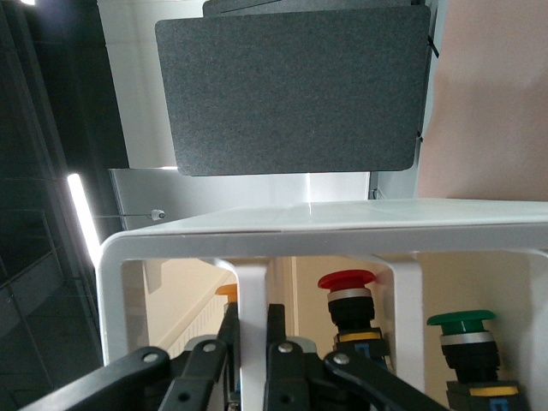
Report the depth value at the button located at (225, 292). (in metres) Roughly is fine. Looks like 0.19 metres.
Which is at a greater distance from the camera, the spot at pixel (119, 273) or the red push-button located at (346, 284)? The red push-button located at (346, 284) is deeper.
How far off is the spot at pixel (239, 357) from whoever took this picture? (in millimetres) That's 139 millimetres.
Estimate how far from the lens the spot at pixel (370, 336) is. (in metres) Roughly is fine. I'd say 0.20 metres.
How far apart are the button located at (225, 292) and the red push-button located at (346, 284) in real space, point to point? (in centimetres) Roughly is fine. My estimate is 8 centimetres.
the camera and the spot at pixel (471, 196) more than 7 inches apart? yes
